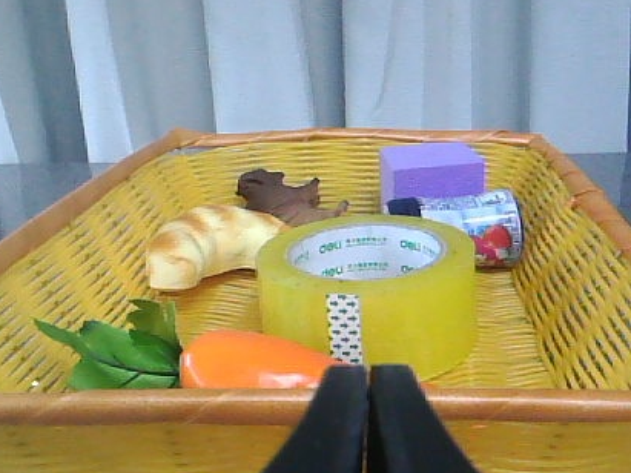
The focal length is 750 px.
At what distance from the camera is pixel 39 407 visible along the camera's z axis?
0.697 feet

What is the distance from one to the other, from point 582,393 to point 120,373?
0.625 ft

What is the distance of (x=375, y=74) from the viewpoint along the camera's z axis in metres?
0.72

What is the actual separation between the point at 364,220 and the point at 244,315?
84mm

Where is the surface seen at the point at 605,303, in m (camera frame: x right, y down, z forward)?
(0.127, 0.029, 0.324)

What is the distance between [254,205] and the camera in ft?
1.73

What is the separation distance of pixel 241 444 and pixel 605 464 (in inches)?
4.41

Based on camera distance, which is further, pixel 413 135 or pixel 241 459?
pixel 413 135

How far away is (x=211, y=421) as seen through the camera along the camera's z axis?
0.21 m

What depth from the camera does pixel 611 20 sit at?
0.68 meters

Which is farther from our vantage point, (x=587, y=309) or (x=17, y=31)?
(x=17, y=31)

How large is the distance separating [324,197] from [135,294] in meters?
0.18

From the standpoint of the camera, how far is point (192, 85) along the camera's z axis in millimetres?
782

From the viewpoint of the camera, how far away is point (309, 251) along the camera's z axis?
40.3cm

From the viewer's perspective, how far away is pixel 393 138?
56.5cm

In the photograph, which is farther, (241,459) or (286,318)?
(286,318)

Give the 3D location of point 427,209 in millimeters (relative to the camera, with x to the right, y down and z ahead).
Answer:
(66, -16, 443)

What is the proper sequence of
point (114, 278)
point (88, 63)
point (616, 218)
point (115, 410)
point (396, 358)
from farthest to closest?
point (88, 63), point (114, 278), point (616, 218), point (396, 358), point (115, 410)

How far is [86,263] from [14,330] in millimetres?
76

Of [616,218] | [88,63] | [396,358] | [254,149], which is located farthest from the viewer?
[88,63]

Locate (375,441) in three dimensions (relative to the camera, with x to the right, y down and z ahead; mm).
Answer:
(7, 25, 93)

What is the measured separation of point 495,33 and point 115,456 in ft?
1.93

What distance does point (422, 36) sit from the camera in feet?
2.28
